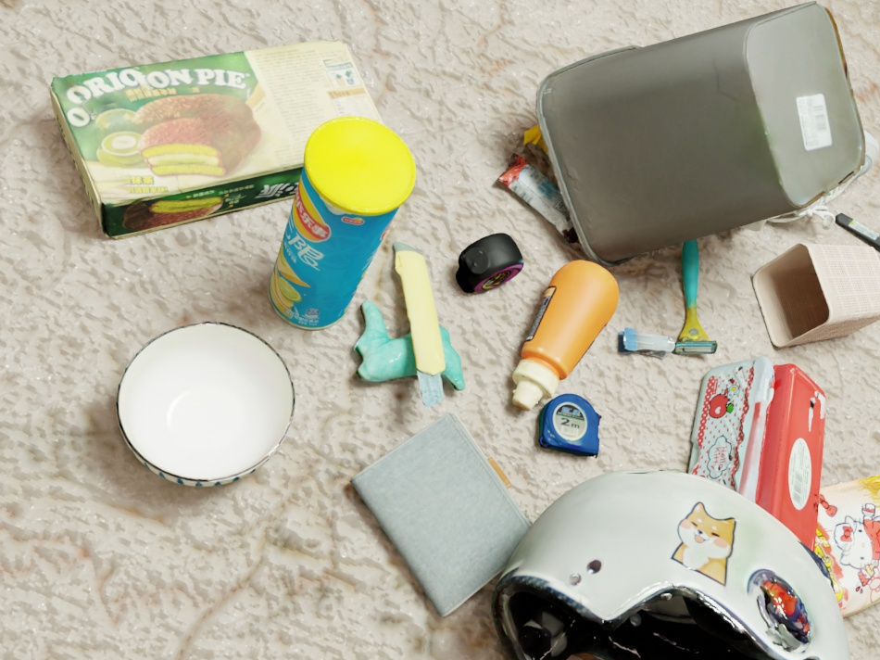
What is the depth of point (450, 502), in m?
0.663
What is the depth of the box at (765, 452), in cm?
79.3
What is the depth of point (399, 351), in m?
0.704
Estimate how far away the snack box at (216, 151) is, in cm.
70.7
